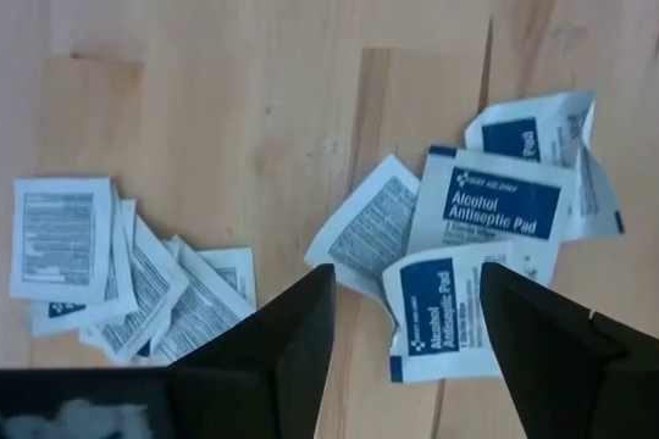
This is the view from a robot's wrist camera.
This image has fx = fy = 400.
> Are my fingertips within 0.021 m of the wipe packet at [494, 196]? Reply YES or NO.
NO
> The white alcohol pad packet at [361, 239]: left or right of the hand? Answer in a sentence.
The white alcohol pad packet at [361, 239] is positioned to the gripper's left.
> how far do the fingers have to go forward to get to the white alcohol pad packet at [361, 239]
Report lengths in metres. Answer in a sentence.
Looking down the gripper's axis, the fingertips are behind the white alcohol pad packet at [361, 239] by 0.035 m.
